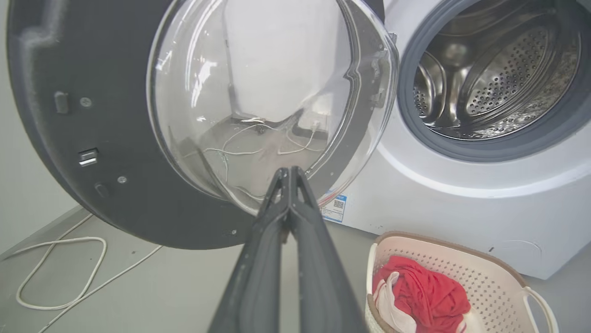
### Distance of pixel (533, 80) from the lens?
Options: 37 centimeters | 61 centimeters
61 centimeters

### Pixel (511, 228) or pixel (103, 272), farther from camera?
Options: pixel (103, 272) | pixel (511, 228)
pixel (103, 272)

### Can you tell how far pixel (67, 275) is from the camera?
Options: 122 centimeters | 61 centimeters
61 centimeters

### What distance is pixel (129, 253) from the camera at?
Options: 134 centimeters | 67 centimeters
67 centimeters

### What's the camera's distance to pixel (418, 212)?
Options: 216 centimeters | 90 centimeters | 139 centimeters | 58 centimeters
58 centimeters

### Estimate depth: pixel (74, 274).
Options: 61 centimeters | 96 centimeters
61 centimeters

